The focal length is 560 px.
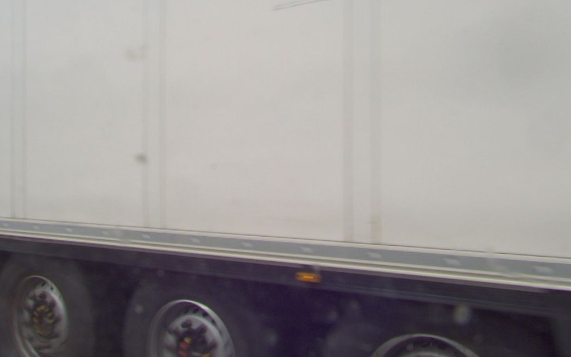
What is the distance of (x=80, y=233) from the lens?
3.30 m

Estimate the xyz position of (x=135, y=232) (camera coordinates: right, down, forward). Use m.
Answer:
(-0.84, 0.29, 3.08)

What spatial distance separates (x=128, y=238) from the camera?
3109 mm

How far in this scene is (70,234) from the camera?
3337 millimetres

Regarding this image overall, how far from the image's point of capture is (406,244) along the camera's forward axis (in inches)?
89.9

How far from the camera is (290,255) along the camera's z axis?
8.39 feet

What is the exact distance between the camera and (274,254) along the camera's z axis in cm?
262

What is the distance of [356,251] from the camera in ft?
7.72

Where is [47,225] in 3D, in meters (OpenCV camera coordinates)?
(-1.49, 0.28, 3.46)

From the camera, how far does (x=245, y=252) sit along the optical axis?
8.92ft

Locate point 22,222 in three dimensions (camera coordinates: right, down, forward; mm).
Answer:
(-1729, 279, 3628)

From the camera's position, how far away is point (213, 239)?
285 centimetres
